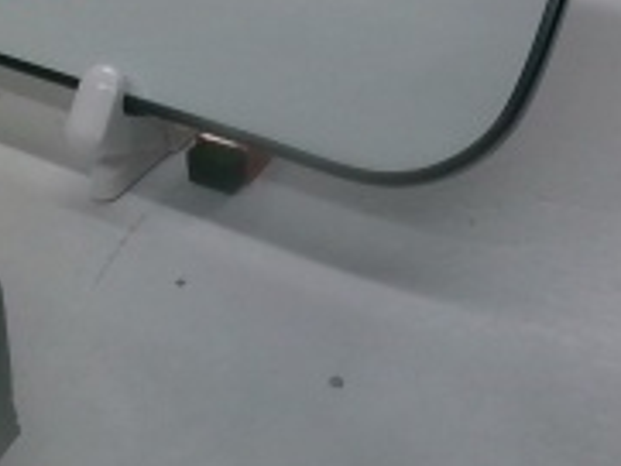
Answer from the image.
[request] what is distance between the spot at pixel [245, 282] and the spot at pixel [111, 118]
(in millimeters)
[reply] 53 millimetres.
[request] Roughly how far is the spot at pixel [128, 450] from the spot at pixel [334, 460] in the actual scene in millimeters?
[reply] 41 millimetres.
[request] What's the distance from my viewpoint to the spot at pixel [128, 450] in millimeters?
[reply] 145 millimetres.
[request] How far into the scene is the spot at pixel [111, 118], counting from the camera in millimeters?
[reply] 183 millimetres.
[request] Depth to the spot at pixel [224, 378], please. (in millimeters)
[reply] 158 millimetres.
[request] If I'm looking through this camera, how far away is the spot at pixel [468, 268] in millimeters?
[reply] 183 millimetres.
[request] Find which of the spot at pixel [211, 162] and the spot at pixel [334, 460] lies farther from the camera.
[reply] The spot at pixel [211, 162].
